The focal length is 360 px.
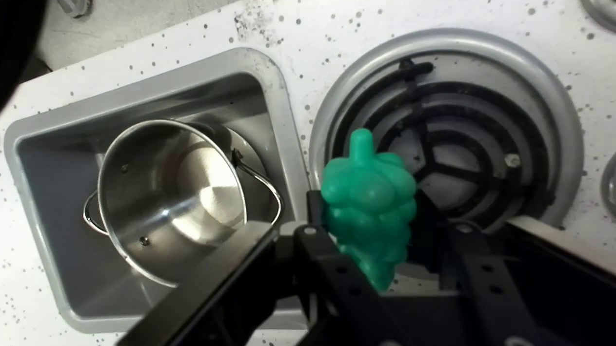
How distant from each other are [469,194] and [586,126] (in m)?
0.07

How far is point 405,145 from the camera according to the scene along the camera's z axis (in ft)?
0.64

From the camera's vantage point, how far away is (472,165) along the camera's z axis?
188 mm

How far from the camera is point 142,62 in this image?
0.24 m

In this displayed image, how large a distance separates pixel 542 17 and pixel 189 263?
27.9 centimetres

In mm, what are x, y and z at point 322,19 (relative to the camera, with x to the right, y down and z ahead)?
(8, -90, 209)

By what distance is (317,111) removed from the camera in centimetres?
22.1

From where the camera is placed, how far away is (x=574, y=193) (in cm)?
17.6

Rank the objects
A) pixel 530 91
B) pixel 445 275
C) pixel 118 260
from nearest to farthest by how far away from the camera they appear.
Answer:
pixel 445 275, pixel 530 91, pixel 118 260

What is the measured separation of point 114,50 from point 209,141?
0.10 metres

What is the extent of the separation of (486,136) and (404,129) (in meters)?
0.04

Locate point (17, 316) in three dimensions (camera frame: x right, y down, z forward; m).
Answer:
(-0.290, 0.143, 0.356)

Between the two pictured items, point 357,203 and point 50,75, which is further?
point 50,75

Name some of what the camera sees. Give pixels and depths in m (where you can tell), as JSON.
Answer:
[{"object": "sink", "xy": [45, 241], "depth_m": 0.305}, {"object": "burner ring", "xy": [454, 88]}]

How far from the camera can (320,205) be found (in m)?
0.15

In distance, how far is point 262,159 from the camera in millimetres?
281

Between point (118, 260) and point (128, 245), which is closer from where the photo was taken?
point (128, 245)

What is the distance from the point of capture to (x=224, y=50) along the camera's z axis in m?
0.23
